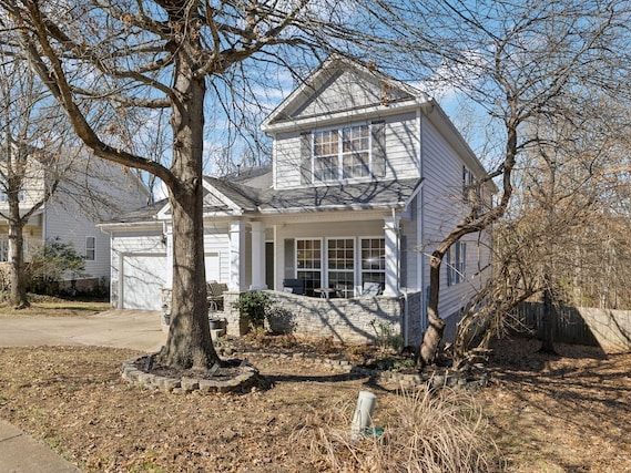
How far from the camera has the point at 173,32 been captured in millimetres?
6401

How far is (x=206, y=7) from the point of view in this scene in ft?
16.5

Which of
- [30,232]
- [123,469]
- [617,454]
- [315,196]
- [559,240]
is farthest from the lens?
[30,232]

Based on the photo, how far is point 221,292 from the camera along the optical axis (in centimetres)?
1232

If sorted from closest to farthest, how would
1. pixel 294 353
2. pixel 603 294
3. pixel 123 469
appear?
1. pixel 123 469
2. pixel 294 353
3. pixel 603 294

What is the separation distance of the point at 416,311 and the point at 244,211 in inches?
203

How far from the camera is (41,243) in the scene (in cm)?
2006

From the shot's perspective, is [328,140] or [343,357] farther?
[328,140]

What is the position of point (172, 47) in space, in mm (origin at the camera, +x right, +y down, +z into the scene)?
(-2274, -3014, 6773)

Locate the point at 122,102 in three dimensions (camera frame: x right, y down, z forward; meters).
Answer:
(-2.76, -1.92, 6.09)

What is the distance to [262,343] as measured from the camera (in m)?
9.93

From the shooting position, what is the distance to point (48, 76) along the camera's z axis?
5036 mm

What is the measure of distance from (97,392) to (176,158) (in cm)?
357

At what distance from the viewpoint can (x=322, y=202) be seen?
11164 mm

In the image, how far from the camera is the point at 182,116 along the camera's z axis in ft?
22.0

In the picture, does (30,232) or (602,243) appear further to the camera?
(30,232)

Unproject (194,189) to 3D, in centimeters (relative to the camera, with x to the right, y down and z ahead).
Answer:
(-187, -72, 658)

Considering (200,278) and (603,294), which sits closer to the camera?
(200,278)

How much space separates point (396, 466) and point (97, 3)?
635 centimetres

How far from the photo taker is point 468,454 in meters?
3.80

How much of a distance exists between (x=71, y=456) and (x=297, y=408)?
257cm

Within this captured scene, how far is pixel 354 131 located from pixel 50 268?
573 inches

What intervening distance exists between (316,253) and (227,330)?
3647mm
